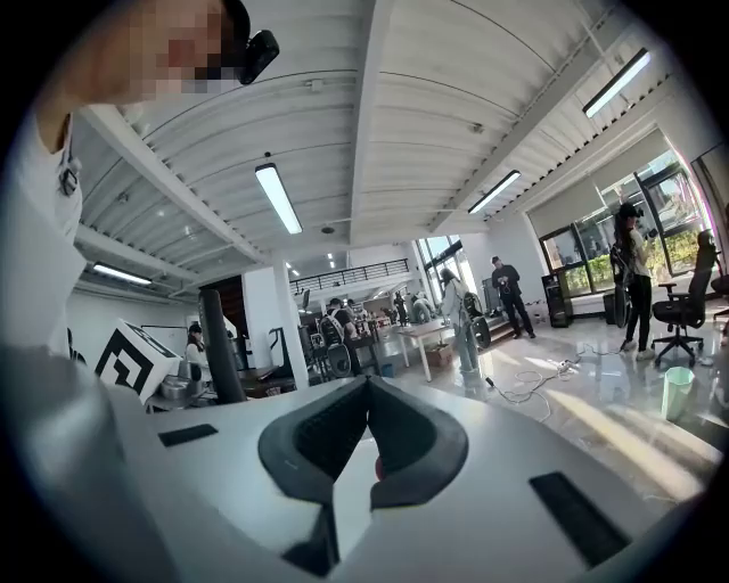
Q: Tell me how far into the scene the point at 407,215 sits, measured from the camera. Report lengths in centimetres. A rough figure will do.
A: 313 cm from the camera.
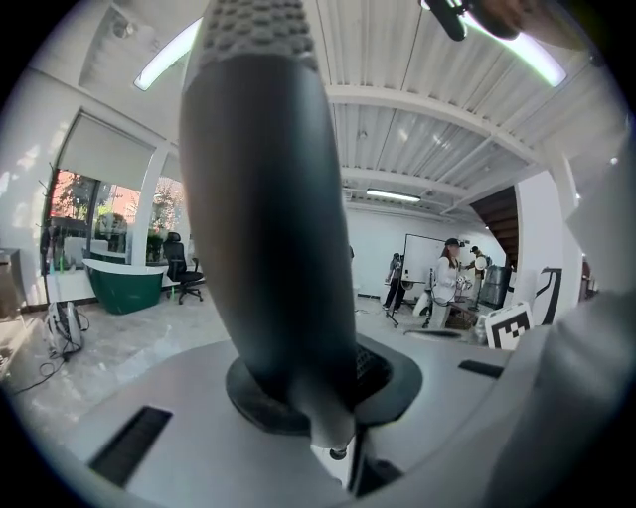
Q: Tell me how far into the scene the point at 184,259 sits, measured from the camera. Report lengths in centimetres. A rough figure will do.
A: 225 cm from the camera.
